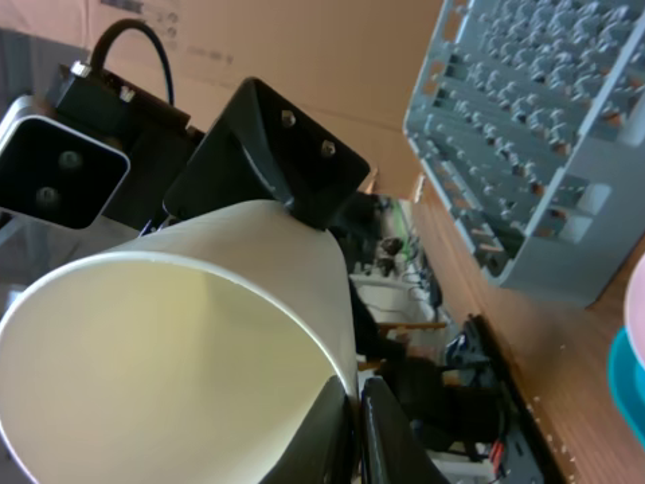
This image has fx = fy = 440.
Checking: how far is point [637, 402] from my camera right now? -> 0.338 metres
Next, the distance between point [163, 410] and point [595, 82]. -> 0.497 metres
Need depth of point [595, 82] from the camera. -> 0.430 metres
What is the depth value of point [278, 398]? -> 0.136 metres
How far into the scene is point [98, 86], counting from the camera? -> 0.177 metres
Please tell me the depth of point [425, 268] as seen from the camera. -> 0.828 metres
